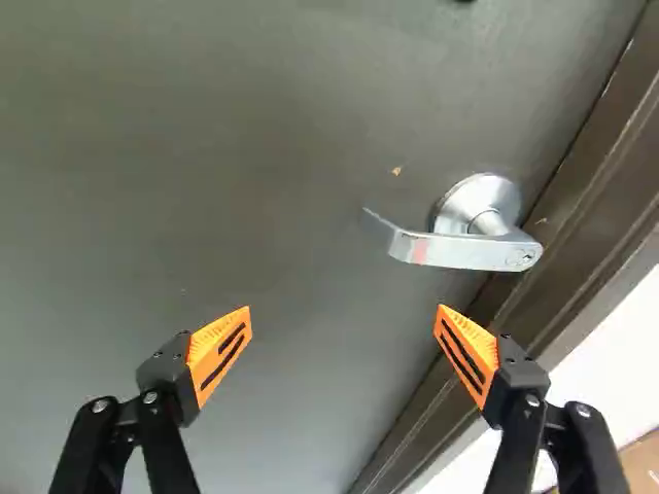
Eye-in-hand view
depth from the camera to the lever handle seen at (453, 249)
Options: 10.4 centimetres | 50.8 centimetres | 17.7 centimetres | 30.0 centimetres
17.7 centimetres
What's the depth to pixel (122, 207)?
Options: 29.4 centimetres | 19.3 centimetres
19.3 centimetres
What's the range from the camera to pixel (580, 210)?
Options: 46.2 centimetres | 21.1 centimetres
21.1 centimetres
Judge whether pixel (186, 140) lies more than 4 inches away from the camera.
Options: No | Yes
Yes
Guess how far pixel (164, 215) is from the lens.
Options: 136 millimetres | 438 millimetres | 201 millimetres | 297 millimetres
201 millimetres
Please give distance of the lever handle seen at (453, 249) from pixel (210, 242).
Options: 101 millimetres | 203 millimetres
203 millimetres
